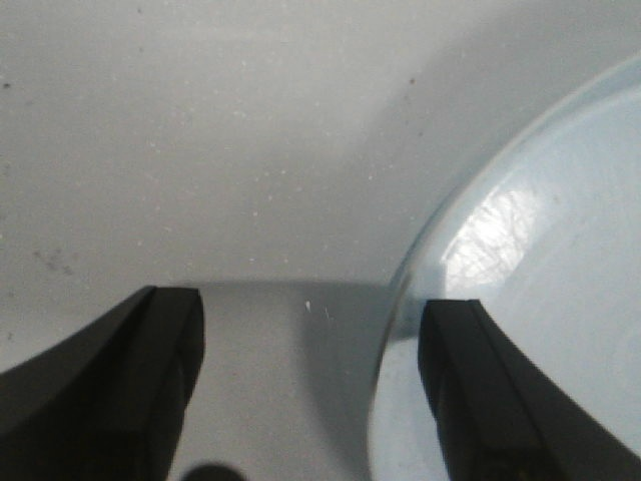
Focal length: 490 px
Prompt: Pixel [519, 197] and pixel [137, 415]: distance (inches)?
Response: 4.0

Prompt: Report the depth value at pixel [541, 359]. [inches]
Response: 5.6

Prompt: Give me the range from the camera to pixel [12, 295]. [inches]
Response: 4.7

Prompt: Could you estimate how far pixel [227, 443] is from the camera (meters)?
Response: 0.139

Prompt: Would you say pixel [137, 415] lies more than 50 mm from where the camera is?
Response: yes

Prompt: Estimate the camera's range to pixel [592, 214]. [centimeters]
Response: 13.2

